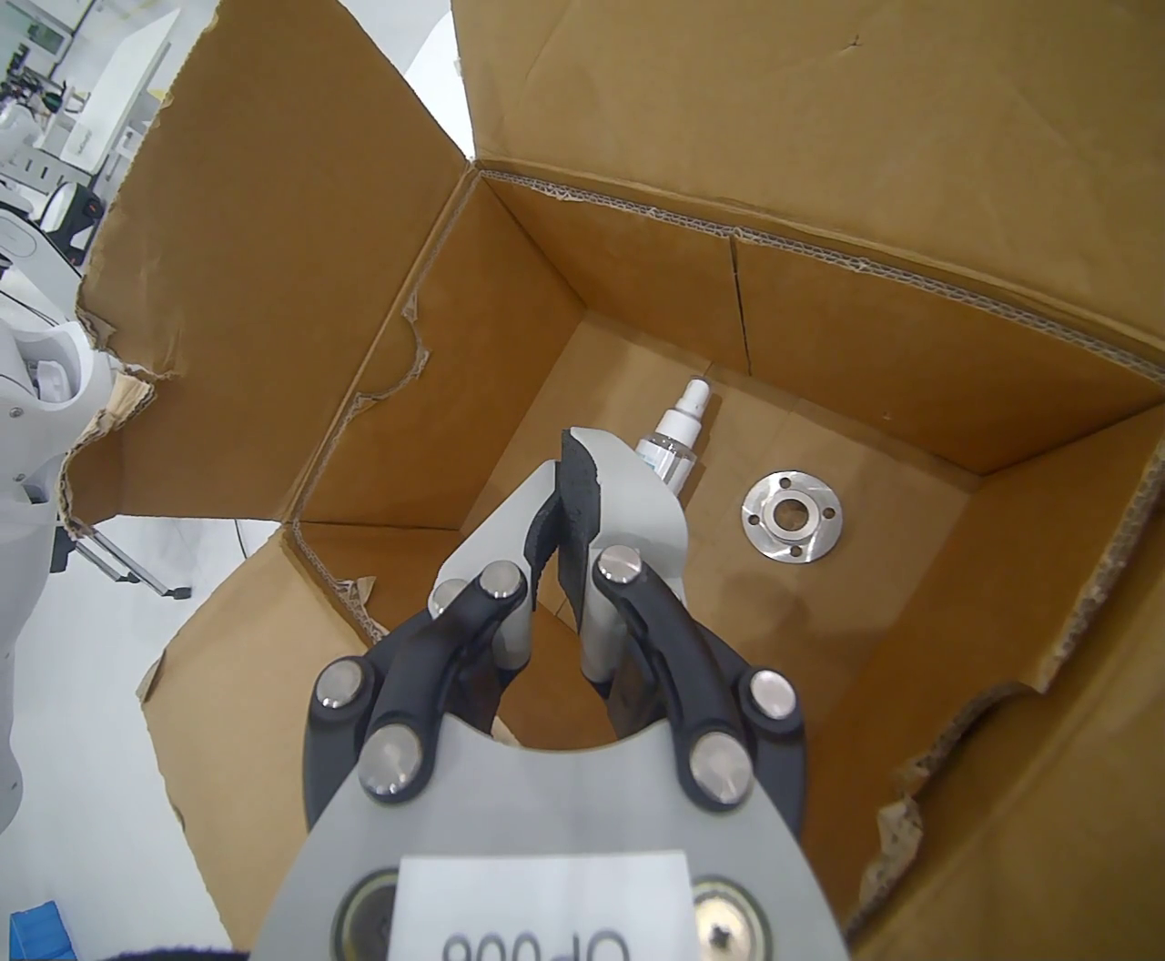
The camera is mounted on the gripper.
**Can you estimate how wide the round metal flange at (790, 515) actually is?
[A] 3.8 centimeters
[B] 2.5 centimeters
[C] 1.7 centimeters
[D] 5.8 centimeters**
D

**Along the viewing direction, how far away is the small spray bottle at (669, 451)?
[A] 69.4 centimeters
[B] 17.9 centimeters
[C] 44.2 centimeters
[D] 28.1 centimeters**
D

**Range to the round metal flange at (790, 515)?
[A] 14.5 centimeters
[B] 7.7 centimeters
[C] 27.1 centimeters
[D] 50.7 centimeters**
C

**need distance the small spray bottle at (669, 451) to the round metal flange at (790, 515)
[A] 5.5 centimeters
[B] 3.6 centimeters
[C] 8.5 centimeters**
C

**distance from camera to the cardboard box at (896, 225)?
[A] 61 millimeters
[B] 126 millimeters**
B

